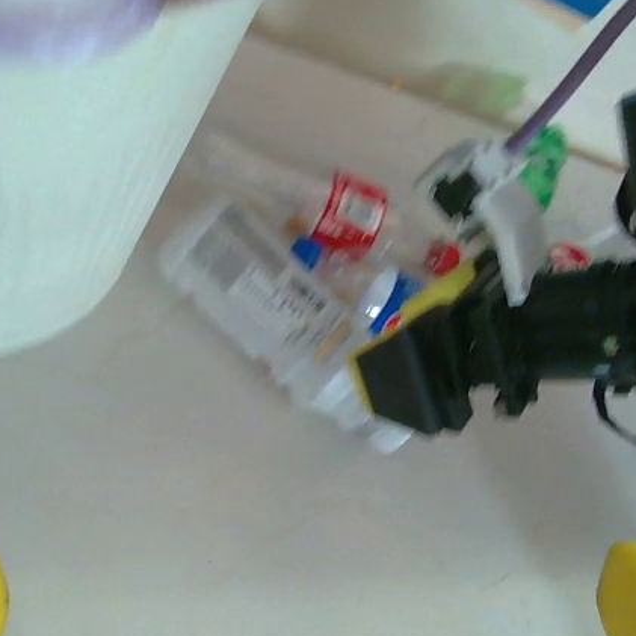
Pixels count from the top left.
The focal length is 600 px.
If the translucent pink bag located at (43,26) had to be moved to sit on the centre marker, should it go left or right?
Answer: right
Assuming grippers parked at each side edge of the image and the closer one picks things up, will the left gripper pick up the translucent pink bag located at (43,26)?
Answer: yes
